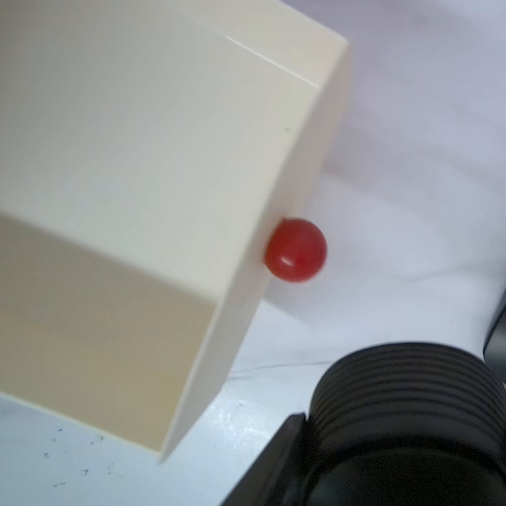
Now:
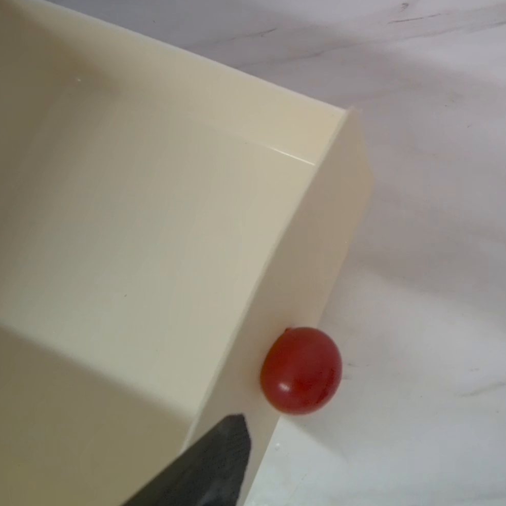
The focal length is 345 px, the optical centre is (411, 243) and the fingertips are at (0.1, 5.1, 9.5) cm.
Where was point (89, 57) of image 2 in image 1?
out of view
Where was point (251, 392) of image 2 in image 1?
[255, 264]
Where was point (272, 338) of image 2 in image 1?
[273, 224]
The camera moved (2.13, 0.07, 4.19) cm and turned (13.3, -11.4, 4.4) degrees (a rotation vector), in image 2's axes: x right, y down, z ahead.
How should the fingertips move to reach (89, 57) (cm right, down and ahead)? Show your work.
Match in image 1: out of view, so can't triangulate
Depth by eye ~ 20.4 cm
Right of the camera ~ -19.1 cm
Down from the camera ~ -10.2 cm
From the fingertips = (right, down, depth) - fingertips = (-19.1, -10.2, 20.4) - (0.1, 5.1, 9.5) = (-19.2, -15.3, 10.9) cm
If I closed now, would that point be between the fingertips? no
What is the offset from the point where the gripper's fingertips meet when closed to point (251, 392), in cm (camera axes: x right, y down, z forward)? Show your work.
Match in image 1: (255, 264)
Lens distortion: small
With the camera's turn undone = (255, 264) rotated by (-13.3, 11.4, -4.4) degrees = (332, 352)
Shift in x = 332 - 251 = 81 px
Pixels from centre = 332 - 411 = -79 px
Depth = (focal length * move right - pixels from centre * move ahead) / shift = (345 * 2.13 - (-79) * 4.19) / 81 = (734.85 - (-331.01)) / 81 = 1065.86 / 81 = 13.2 cm
Right of the camera ~ -6.1 cm
Down from the camera ~ 5.3 cm
From the fingertips = (right, down, depth) - fingertips = (-6.1, 5.3, 13.2) - (0.1, 5.1, 9.5) = (-6.2, 0.2, 3.7) cm
If I closed now, would that point be between the fingertips? no
